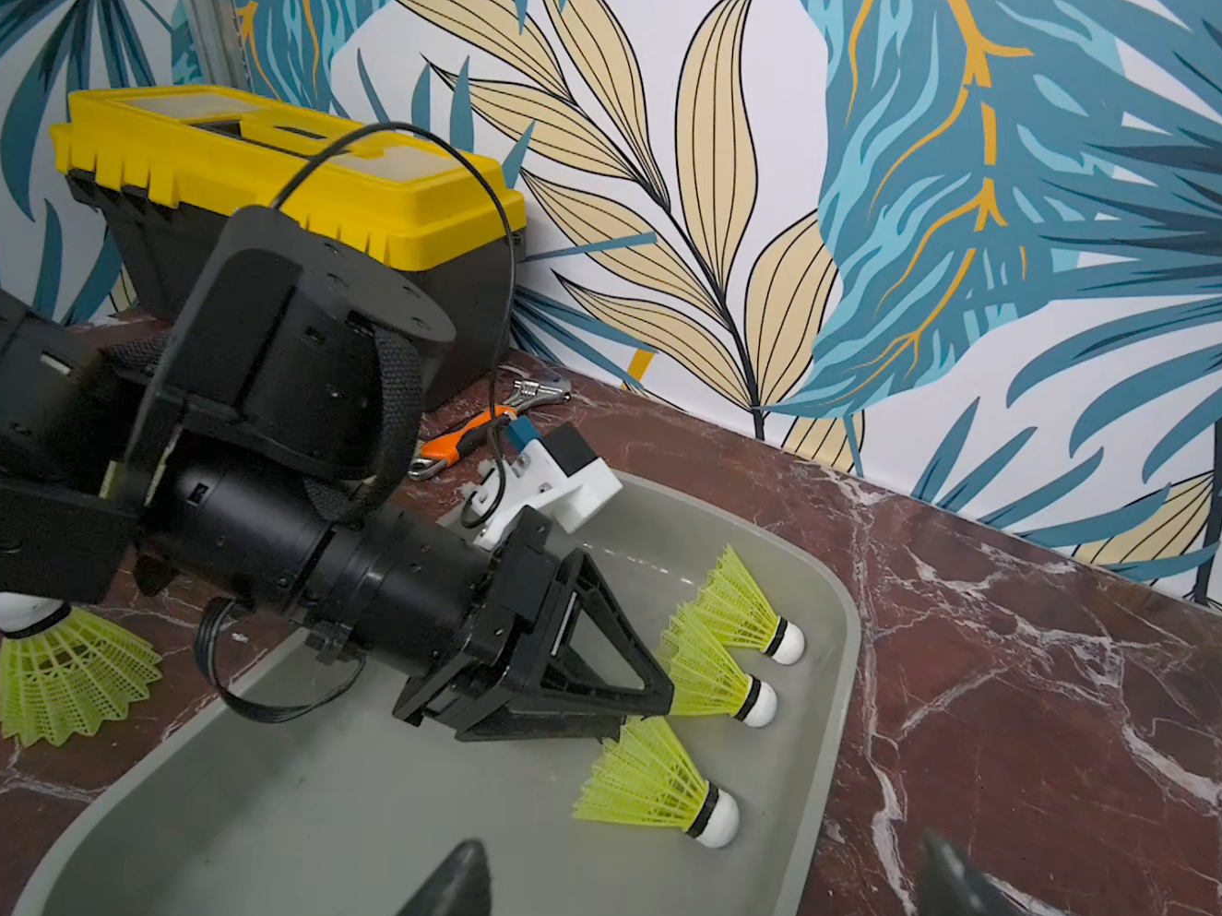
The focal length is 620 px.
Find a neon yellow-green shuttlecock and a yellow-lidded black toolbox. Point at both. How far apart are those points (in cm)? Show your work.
Neon yellow-green shuttlecock: pixel (737, 612), depth ≈ 39.4 cm
Yellow-lidded black toolbox: pixel (177, 156), depth ≈ 49.5 cm
Gap in the image plane ≈ 54.7 cm
Depth gap = 49.5 − 39.4 = 10.1 cm
Total distance = √(gap in the image plane² + depth gap²) = √(54.7² + 10.1²) = 55.6 cm
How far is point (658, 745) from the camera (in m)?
0.319
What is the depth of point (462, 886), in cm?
8.3
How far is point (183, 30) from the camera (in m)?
0.655
